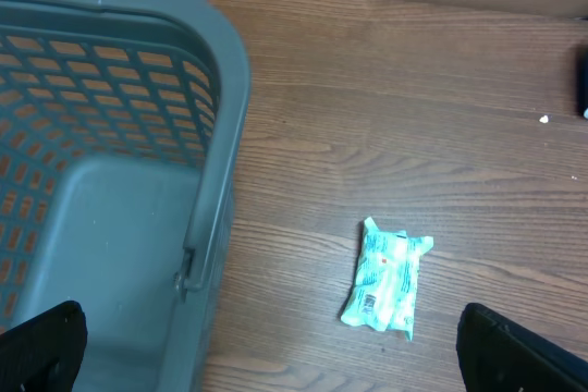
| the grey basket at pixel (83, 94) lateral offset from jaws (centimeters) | 16.7 to the left |
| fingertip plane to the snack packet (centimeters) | 23.5 |
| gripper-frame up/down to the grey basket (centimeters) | 1.6 up |
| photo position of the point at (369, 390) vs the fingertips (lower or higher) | lower |
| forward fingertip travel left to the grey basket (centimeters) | 25.5 |
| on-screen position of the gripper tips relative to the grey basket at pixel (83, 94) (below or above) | below |
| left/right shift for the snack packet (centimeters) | 12.8 to the right |
